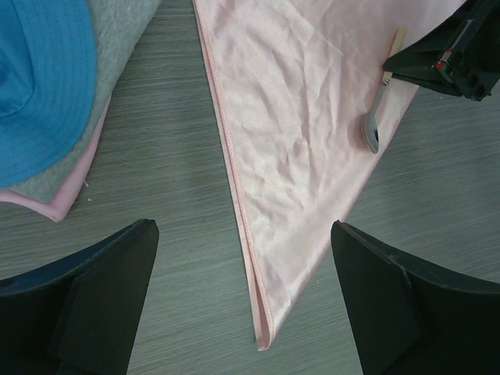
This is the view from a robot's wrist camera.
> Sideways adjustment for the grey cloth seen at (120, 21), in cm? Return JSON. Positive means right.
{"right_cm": -10.4}
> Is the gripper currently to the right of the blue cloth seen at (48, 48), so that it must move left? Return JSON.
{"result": true}
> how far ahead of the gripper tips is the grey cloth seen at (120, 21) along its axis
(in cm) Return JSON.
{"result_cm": 19.0}
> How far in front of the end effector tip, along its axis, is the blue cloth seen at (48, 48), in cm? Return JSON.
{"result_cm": 15.7}
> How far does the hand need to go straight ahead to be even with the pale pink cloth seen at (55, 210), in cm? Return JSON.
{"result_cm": 7.7}
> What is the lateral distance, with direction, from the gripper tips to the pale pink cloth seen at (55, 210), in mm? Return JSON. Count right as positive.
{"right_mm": -169}
